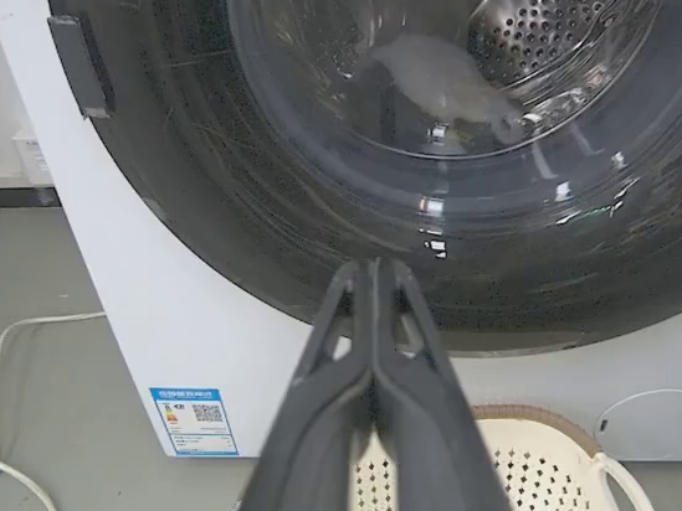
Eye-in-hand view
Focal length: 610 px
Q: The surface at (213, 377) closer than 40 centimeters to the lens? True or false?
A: False
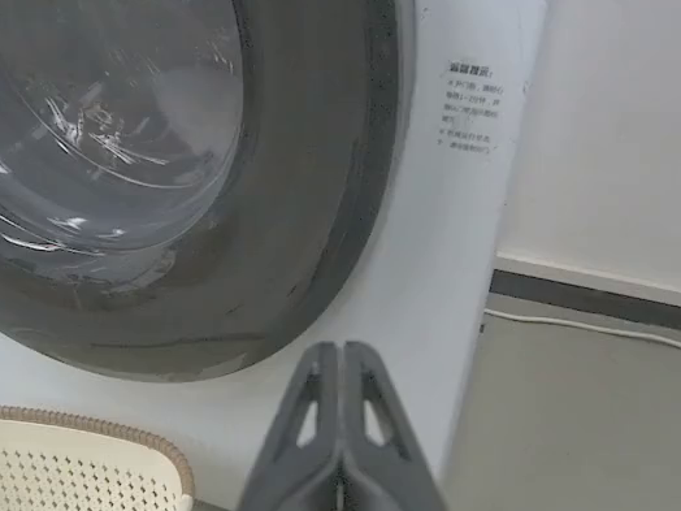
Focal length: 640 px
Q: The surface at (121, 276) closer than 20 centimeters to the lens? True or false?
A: False
